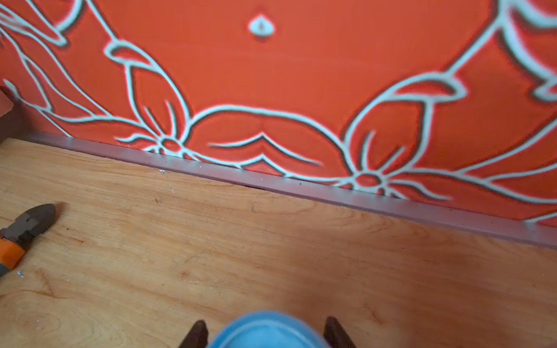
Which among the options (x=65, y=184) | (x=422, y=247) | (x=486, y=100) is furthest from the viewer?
(x=65, y=184)

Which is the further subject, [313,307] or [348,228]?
[348,228]

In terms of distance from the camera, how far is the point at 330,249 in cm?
23.1

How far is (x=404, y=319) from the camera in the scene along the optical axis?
19.4cm

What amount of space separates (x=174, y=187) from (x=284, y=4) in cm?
19.0

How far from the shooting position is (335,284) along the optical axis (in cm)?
21.0

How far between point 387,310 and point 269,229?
112 mm

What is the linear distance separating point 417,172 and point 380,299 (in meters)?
0.127

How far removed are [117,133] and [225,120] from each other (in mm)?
158

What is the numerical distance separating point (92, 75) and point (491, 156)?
0.401m

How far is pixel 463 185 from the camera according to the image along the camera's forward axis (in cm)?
26.6

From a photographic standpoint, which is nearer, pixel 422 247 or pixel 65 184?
pixel 422 247

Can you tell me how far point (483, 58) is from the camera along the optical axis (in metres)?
0.196

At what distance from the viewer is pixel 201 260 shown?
0.724 feet

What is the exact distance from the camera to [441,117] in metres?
0.229

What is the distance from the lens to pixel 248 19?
21.3cm

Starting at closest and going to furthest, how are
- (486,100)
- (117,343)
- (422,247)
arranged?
(117,343) < (486,100) < (422,247)

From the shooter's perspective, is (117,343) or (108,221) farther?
(108,221)

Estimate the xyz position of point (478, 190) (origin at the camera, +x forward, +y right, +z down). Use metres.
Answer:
(0.265, 0.194, 0.015)

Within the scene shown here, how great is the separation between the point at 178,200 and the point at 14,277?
0.467 ft

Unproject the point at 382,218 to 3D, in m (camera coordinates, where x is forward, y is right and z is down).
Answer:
(0.254, 0.099, 0.040)

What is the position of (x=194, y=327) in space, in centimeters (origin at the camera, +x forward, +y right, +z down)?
(8.5, -2.9, 4.8)

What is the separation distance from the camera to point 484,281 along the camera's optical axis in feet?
0.709
